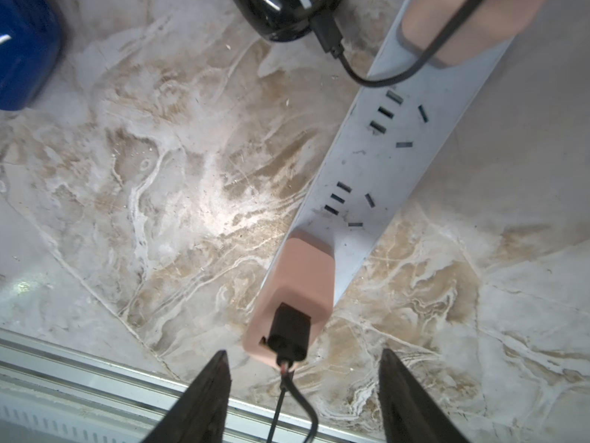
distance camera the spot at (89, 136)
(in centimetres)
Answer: 16.2 cm.
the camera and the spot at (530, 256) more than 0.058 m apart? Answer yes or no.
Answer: Yes.
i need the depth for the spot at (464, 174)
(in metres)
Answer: 0.136 m.
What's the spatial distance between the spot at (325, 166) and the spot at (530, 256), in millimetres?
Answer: 138 mm.
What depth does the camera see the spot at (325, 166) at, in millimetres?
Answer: 119 mm.
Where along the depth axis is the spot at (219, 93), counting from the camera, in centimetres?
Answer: 14.2 cm.
